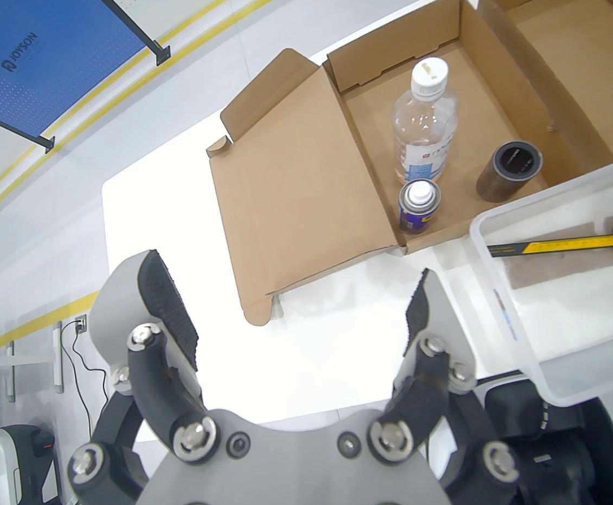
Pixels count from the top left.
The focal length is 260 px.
Find the distance between the yellow-and-black caliper at (566, 244) and the camera. Measure in cm. 31.0 cm.
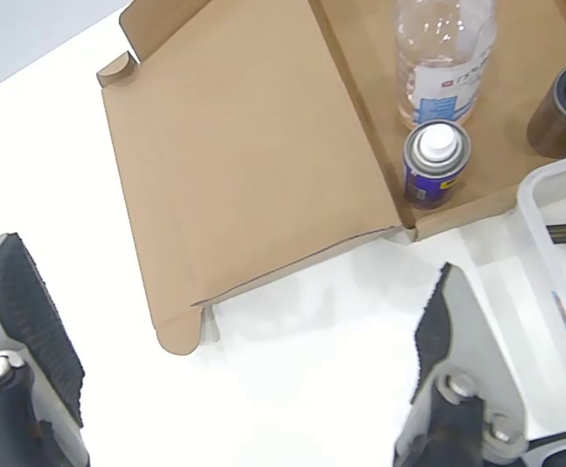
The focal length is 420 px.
Find the distance between the small can at (437, 163) and the camera. Measure in cm. 29.5 cm.
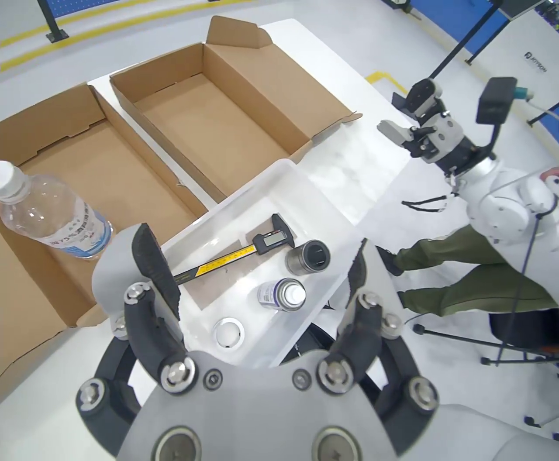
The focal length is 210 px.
Find the distance between the small metal can at (281, 295) and the camera. Measure in cm. 26.3 cm.
